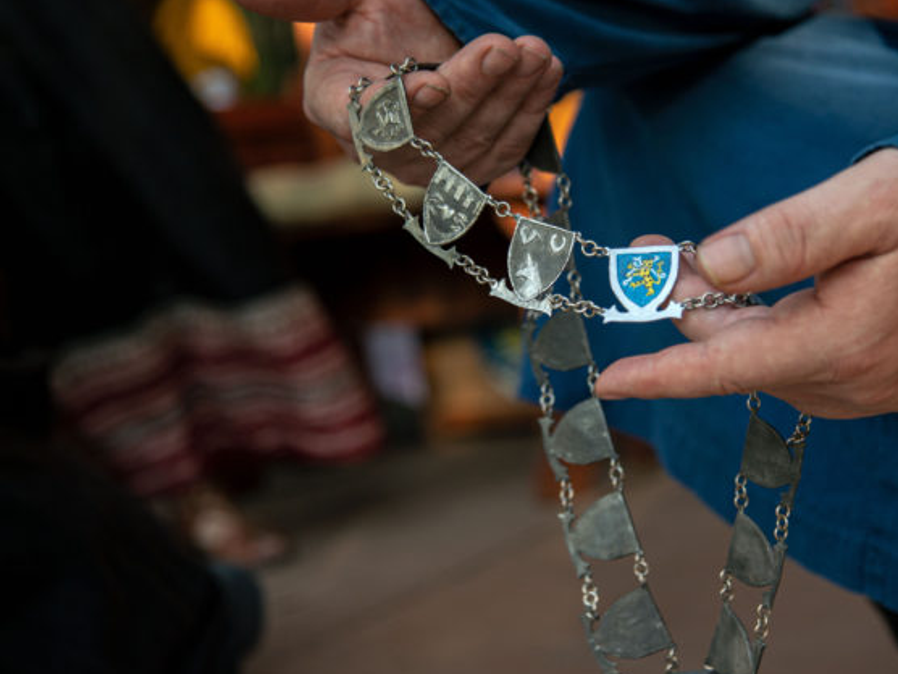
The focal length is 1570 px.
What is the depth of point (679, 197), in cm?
89.5
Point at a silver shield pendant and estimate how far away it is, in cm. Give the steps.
Position in the image: (535, 264)
Edge pixels: (517, 306), (549, 225)
Size in pixels = √((549 - 517)² + (306 - 225)²) = 87 px
Physical size ≈ 4.1 cm
Distance = focal length · physical size / size in pixels = 1570 · 4.1 / 87 = 74.0 cm
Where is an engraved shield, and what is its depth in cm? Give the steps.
Position in the image: (449, 206)
Edge pixels: (440, 243), (459, 172)
Size in pixels = √((459 - 440)² + (243 - 172)²) = 73 px
Physical size ≈ 3.6 cm
Distance = focal length · physical size / size in pixels = 1570 · 3.6 / 73 = 77.4 cm
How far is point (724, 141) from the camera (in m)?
0.864
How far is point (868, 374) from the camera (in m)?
0.640
